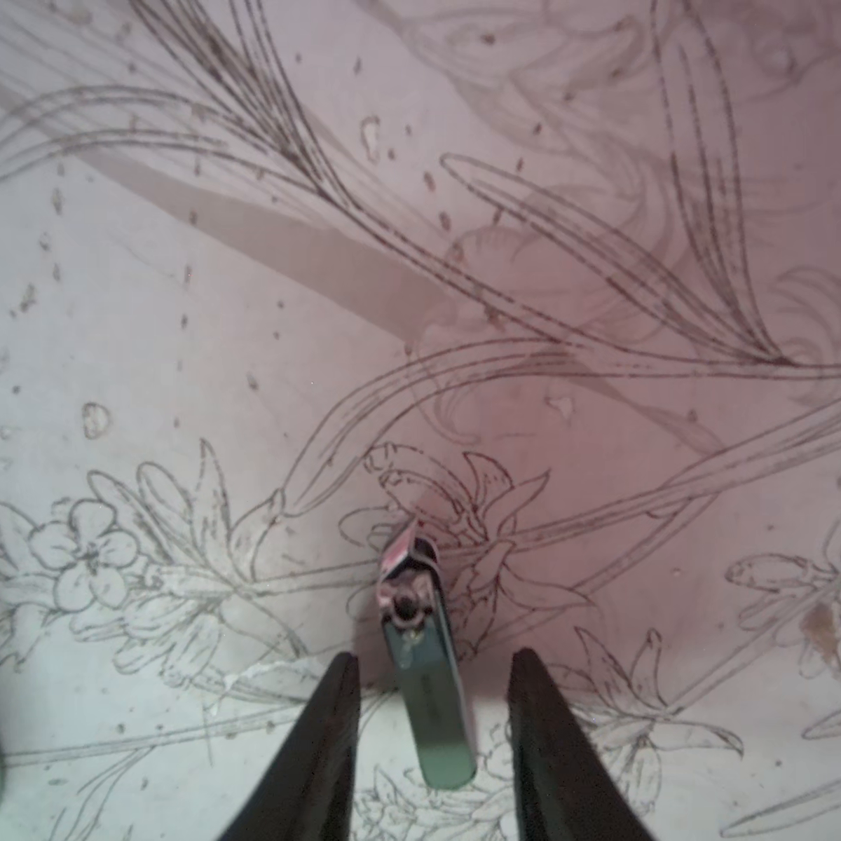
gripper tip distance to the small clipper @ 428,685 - 0.6 centimetres
